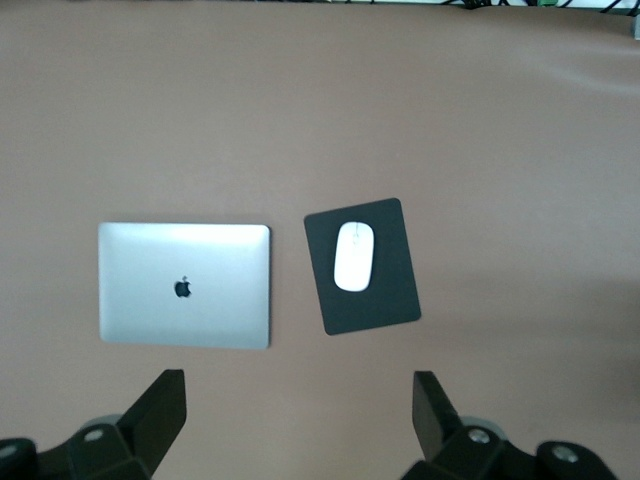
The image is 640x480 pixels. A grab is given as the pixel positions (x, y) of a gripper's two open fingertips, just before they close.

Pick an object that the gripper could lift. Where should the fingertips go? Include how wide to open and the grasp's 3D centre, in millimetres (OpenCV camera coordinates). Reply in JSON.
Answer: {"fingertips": [[330, 253], [377, 258]], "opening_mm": 78, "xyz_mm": [51, 20, 643]}

